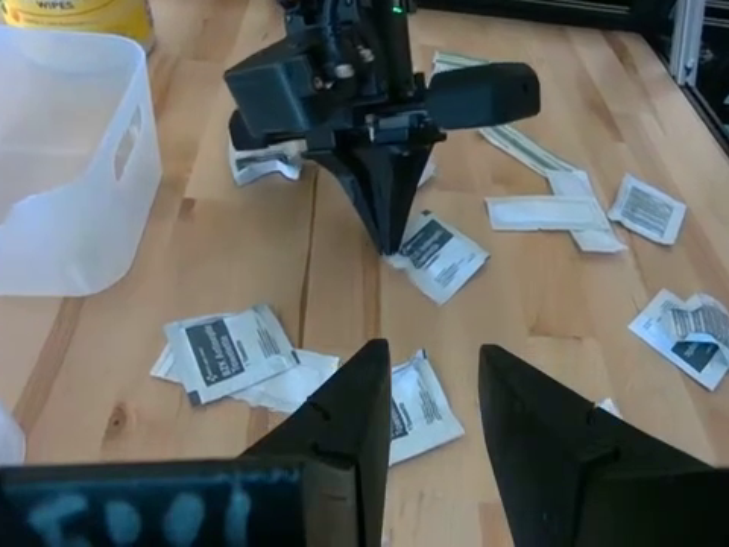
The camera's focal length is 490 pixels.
### To center the gripper on the packet @ (448, 262), go left or right? Answer in a sentence.
To center on the packet @ (448, 262), the arm must translate right.

### how far ahead along the gripper direction is the packet @ (448, 262)
Round it. Answer in a sentence.
For the fingertips to be even with the packet @ (448, 262), the arm must advance 21cm.

